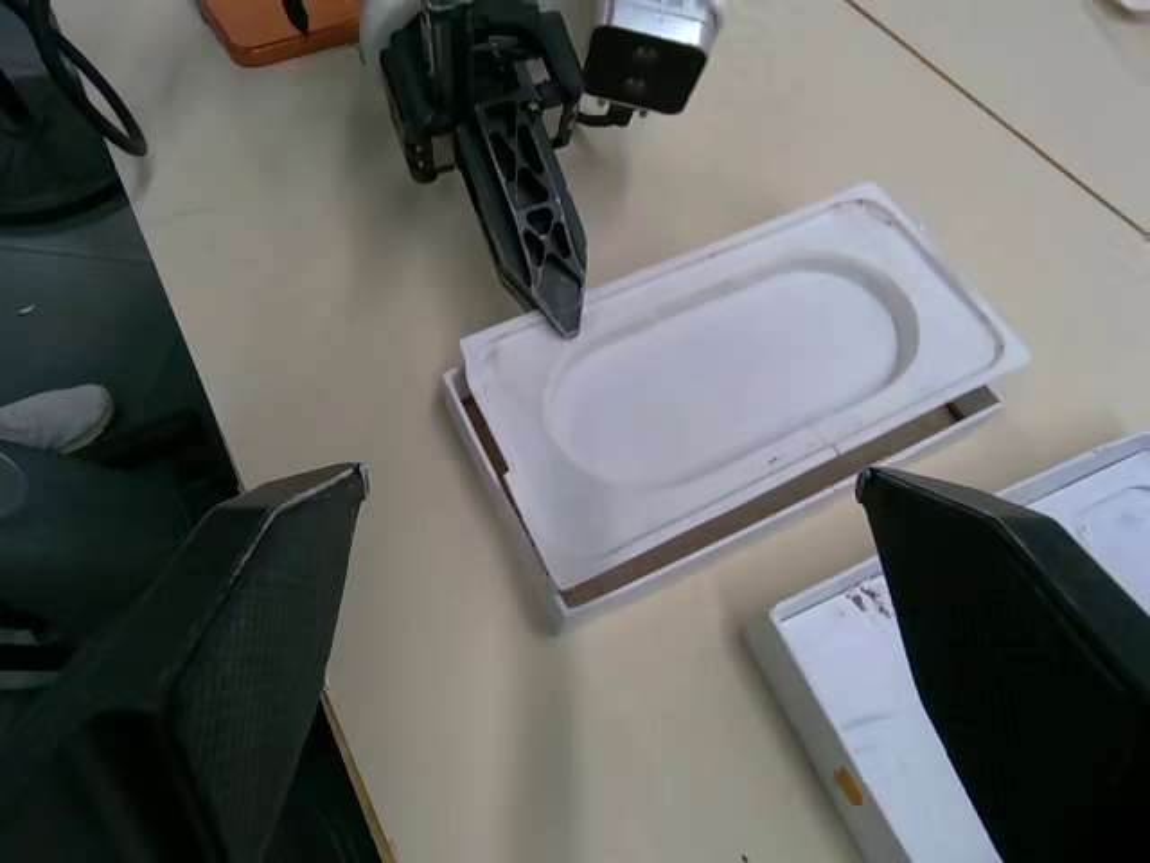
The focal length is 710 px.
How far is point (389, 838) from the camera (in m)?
0.185
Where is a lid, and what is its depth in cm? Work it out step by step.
Pixel: (705, 376)
Edge pixels: (686, 255), (794, 477)
Span in the image = sqrt((794 - 686)**2 + (477 - 255)**2) = 247 px
True span ~ 9.0 cm
Distance from the camera = focal length * true span / span in the image = 710 * 9.0 / 247 = 25.9 cm
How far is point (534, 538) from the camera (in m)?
0.223
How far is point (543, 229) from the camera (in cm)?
23.7
